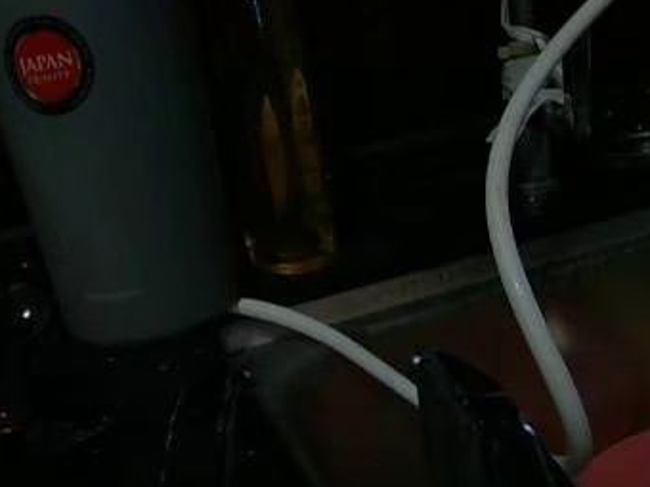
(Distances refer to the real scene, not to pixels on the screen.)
As the crow flies, pixel (408, 316) to pixel (272, 102) is 16.0 centimeters.
Along the camera's viewing axis, pixel (272, 102) is 48.1 centimeters out.
Pixel (134, 35) sits 39.2 centimeters from the camera.
Weighing pixel (117, 277) against pixel (379, 283) for camera distance, the nearer is pixel (117, 277).
